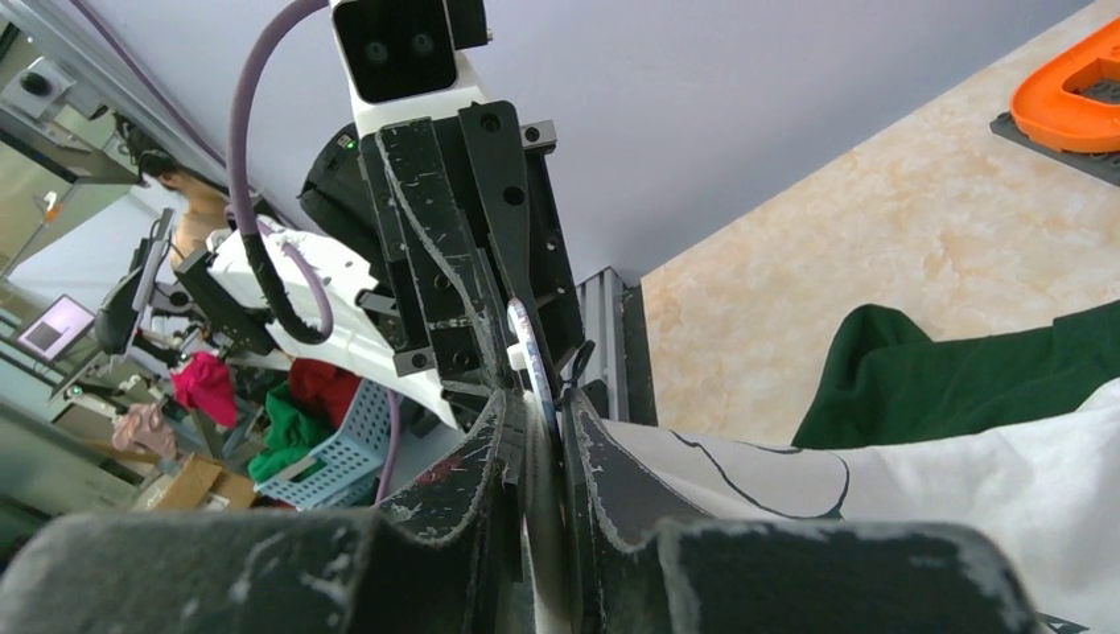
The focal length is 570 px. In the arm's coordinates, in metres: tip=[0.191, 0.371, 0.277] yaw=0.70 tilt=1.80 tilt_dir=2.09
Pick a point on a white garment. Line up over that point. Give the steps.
White garment: pixel (1016, 481)
Going straight down, the gripper lands at: (545, 399)
Offset right in the image ≈ 0.111 m
Offset up in the image ≈ 0.073 m (measured parallel to the ground, though from here the point appears below the landing spot)
Image right, in the arm's axes = (cos(yaw), sin(yaw)) = (cos(0.70), sin(0.70)) = (0.765, 0.644)
Image up, in the arm's axes = (-sin(yaw), cos(yaw)) = (-0.644, 0.765)
Move = offset right × image right + offset up × image up = 0.111 × (0.765, 0.644) + 0.073 × (-0.644, 0.765) = (0.038, 0.127) m
Target = tip + move = (0.191, 0.371) + (0.038, 0.127) = (0.229, 0.498) m
Distance to move = √(0.038² + 0.127²) = 0.133 m
Lined up already (within 0.02 m)? 0.133 ≥ 0.02, so no
